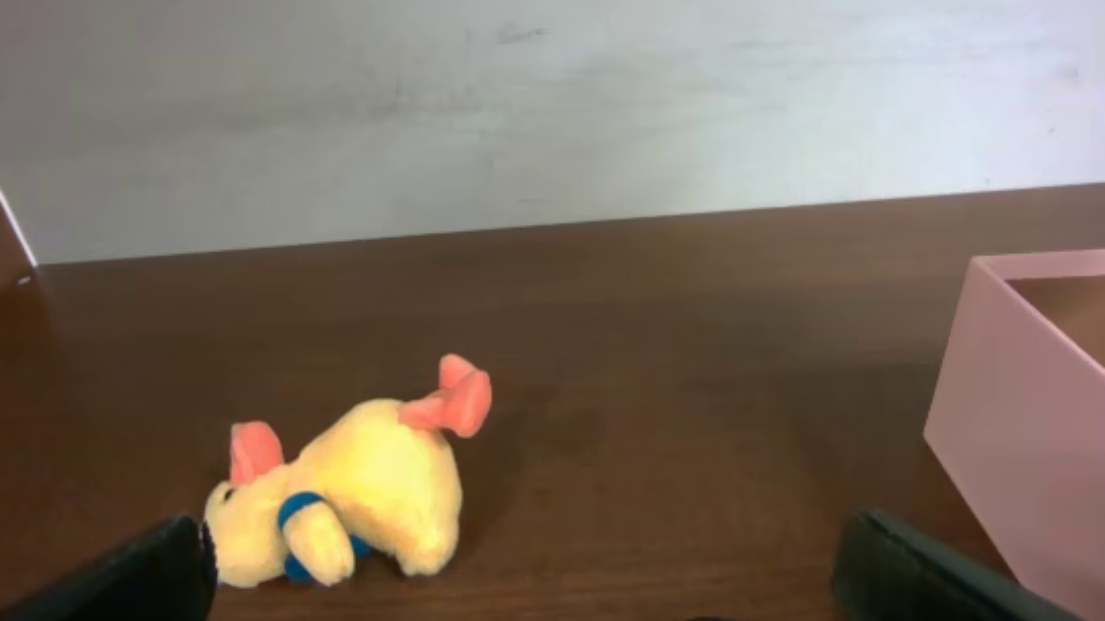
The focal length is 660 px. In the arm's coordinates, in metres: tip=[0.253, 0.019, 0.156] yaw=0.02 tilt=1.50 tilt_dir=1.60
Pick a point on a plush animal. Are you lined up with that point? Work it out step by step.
Plush animal: pixel (366, 494)
Where the gripper would land if lowered vertically: below the image
Offset right in the image ≈ -0.082 m
Offset up in the image ≈ 0.141 m
Image right, in the arm's axes = (cos(yaw), sin(yaw)) = (cos(0.02), sin(0.02)) = (1.000, 0.020)
Image up, in the arm's axes = (-sin(yaw), cos(yaw)) = (-0.020, 1.000)
Move = offset right × image right + offset up × image up = -0.082 × (1.000, 0.020) + 0.141 × (-0.020, 1.000) = (-0.085, 0.139) m
New position = tip + move = (0.253, 0.019) + (-0.085, 0.139) = (0.168, 0.158) m
Length of the move = √((-0.085)² + 0.139²) = 0.163 m
Lined up (within 0.02 m)? 0.163 ≥ 0.02, so no
